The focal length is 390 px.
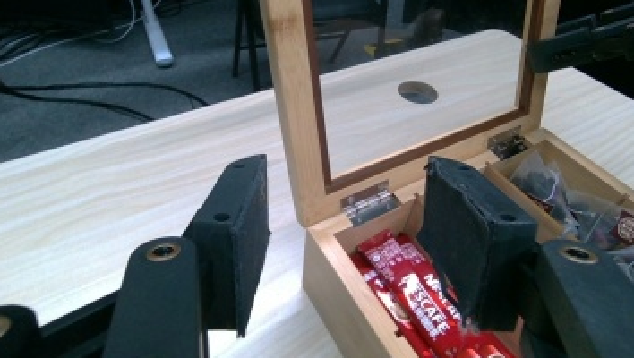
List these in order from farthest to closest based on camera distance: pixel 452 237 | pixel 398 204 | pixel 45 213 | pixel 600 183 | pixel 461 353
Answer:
pixel 45 213 > pixel 600 183 > pixel 398 204 > pixel 461 353 > pixel 452 237

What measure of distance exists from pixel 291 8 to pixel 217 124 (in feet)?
0.821

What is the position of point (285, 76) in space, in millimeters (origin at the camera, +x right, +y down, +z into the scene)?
(-16, -54, 201)

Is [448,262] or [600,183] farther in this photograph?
[600,183]

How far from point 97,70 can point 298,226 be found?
1606 millimetres

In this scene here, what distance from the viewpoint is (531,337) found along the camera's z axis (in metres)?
0.071

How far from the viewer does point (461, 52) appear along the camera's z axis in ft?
0.874

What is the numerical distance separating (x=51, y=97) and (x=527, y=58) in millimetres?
1643

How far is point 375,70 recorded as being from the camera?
234mm

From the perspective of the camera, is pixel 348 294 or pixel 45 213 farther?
pixel 45 213

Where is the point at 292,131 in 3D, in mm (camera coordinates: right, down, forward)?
(-13, -26, 215)

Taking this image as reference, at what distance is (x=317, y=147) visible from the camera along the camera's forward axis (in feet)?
0.746

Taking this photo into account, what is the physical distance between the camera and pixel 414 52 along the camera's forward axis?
245 millimetres

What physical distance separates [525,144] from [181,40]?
1.789 m

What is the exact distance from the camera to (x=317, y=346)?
0.267 metres

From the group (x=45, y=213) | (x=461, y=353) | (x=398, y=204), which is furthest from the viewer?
(x=45, y=213)

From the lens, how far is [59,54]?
5.392 feet

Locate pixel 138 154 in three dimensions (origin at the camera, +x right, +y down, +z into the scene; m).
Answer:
(-0.176, -0.024, 0.380)

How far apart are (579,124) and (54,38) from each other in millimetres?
2065

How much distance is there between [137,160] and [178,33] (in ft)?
5.520

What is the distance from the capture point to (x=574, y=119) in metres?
0.465

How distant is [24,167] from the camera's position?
358mm
